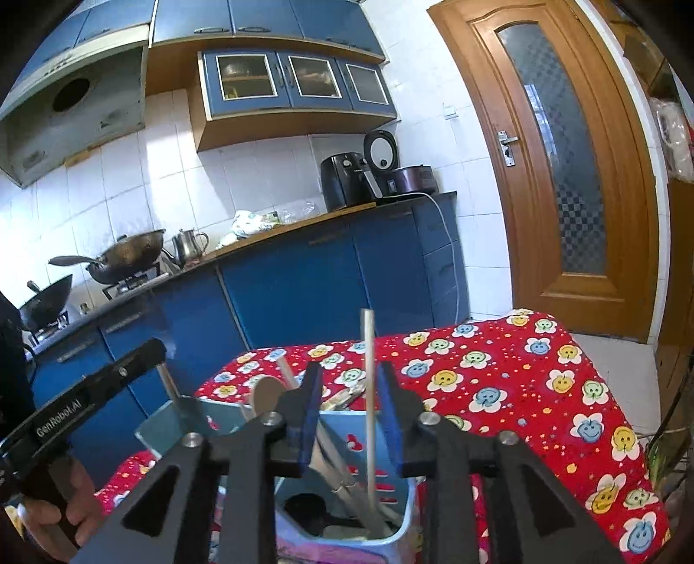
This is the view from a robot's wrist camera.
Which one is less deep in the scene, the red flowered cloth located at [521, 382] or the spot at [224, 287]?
the red flowered cloth located at [521, 382]

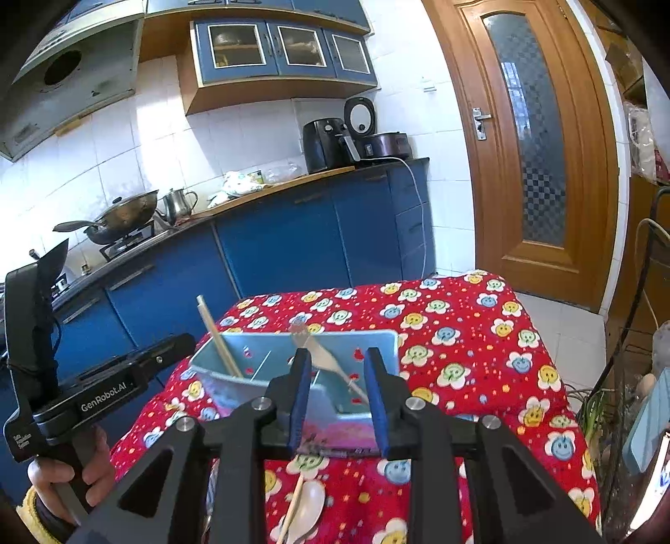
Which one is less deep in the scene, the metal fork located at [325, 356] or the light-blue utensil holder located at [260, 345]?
the metal fork

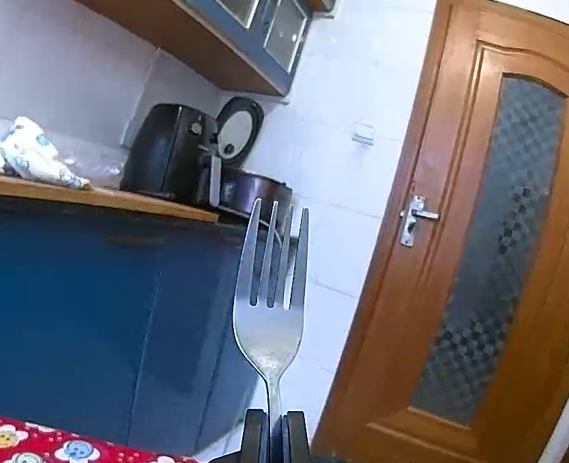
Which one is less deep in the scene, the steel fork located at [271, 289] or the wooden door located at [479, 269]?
the steel fork

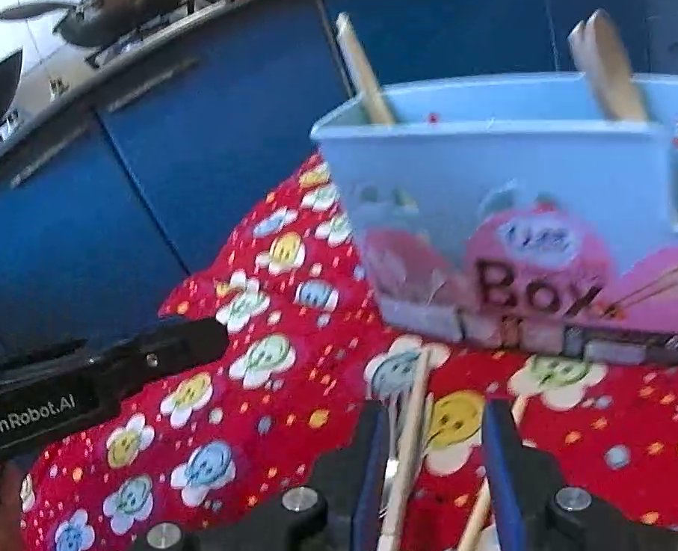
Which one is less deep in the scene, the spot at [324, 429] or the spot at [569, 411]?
the spot at [569, 411]

